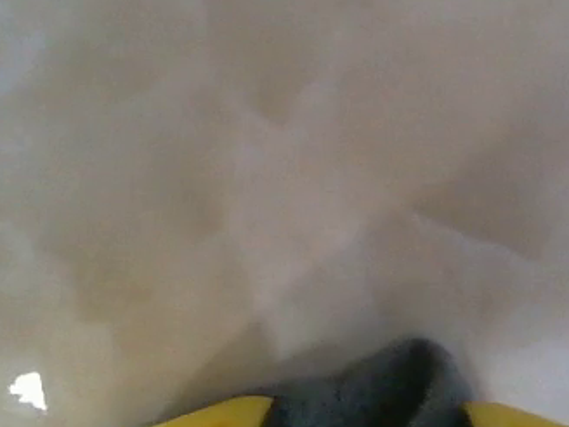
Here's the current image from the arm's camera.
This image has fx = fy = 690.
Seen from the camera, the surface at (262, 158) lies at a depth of nine centimetres.
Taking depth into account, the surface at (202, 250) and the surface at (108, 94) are two centimetres apart.
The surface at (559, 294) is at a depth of ten centimetres.
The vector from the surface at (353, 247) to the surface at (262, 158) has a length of two centimetres.
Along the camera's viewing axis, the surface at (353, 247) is nine centimetres out.
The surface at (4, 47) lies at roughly eight centimetres from the camera.
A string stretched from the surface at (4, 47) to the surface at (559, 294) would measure eight centimetres.
